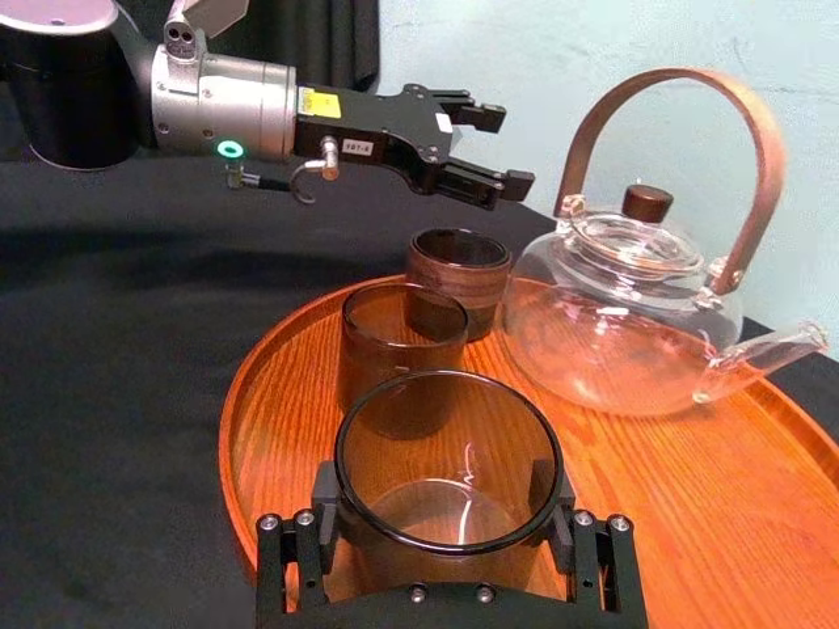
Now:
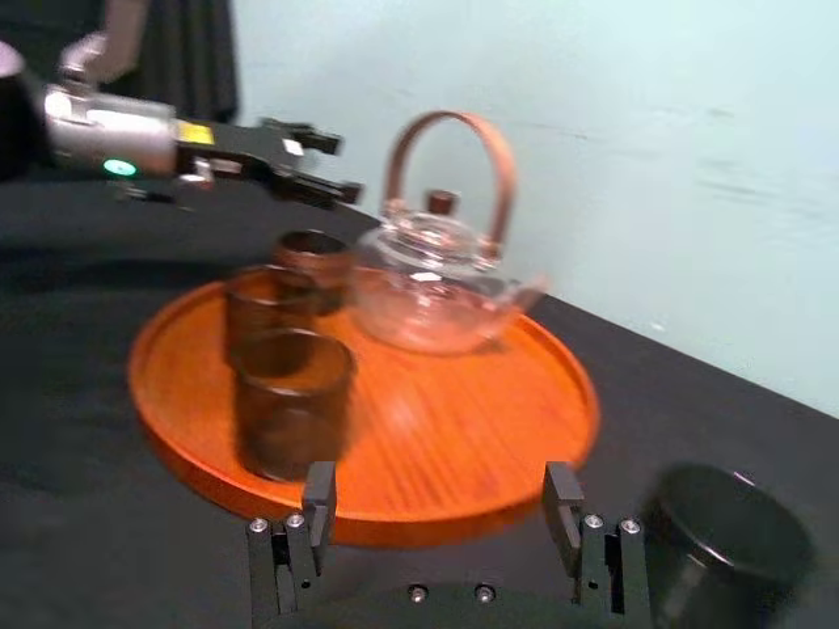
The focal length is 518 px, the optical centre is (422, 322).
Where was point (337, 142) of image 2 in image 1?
[500, 115]
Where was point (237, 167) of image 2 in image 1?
[370, 148]
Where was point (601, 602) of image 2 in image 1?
on the gripper
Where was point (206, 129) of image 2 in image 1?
[332, 98]
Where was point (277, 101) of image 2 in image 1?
[423, 64]
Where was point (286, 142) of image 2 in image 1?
[433, 115]
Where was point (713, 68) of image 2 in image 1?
out of view
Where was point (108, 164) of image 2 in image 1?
[213, 144]
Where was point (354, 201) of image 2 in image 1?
[522, 196]
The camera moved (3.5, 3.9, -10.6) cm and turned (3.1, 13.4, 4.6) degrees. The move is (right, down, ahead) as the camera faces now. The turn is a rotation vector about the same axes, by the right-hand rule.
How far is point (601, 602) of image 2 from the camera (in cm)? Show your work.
Match in image 1: it moves with the camera, so can't triangulate
Estimated depth ≈ 13.6 cm
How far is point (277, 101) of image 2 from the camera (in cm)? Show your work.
Match in image 1: (423, 64)
Lens distortion: small
Corrected for the turn = (423, 64) rotated by (-3.1, -13.4, -4.6) degrees = (281, 96)
Shift in y = 96 - 101 = -5 px, too small to triangulate
Estimated depth ≈ 92.0 cm
